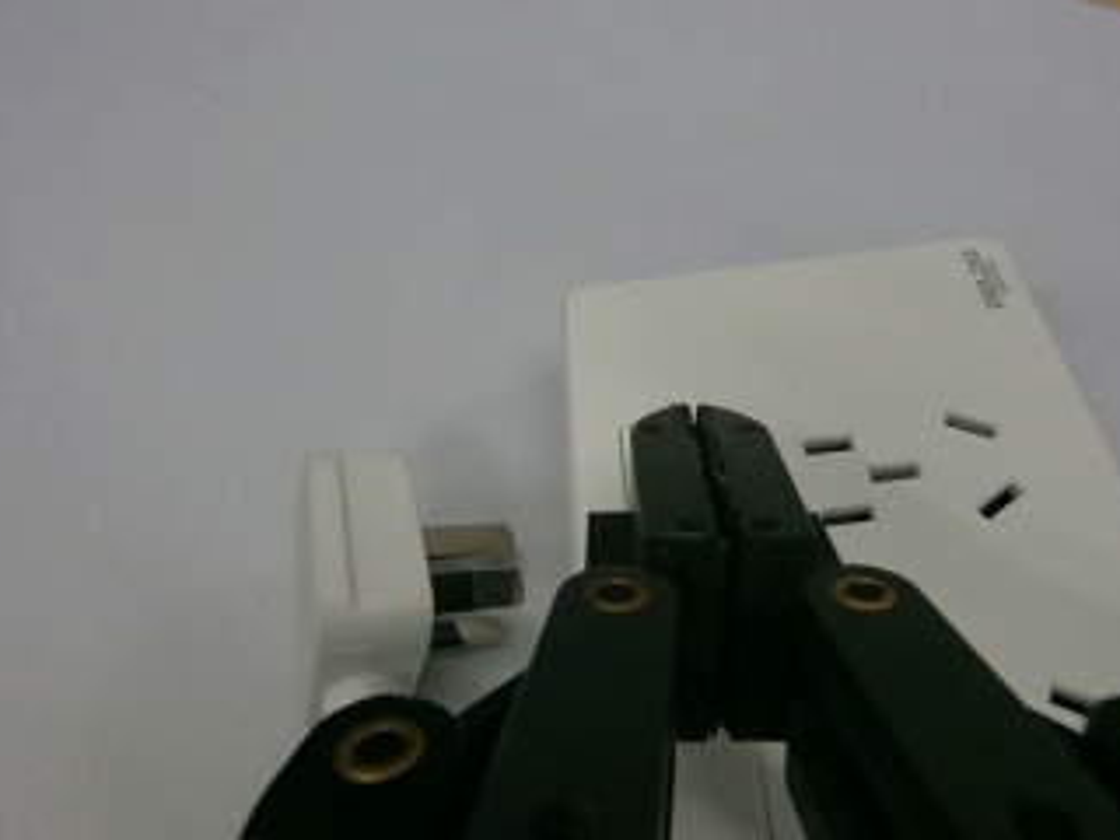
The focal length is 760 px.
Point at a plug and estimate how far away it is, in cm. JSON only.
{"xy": [376, 586], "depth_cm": 10.7}
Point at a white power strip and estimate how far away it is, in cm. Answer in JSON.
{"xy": [880, 351], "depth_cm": 13.2}
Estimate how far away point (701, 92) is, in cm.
21.7
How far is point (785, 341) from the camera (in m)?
0.135
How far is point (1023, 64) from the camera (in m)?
0.211
